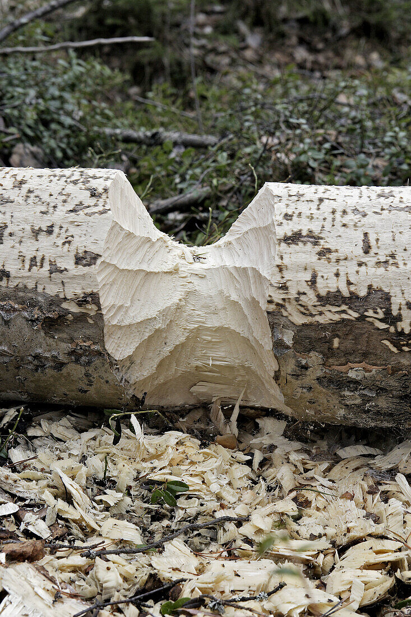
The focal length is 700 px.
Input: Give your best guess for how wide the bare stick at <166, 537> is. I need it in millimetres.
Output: 5
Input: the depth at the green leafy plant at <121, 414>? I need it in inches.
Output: 34.4
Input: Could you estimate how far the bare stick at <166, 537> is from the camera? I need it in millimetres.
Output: 751
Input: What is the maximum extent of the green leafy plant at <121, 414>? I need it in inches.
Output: 2.6
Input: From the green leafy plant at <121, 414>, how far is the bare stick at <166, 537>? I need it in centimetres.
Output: 17.9
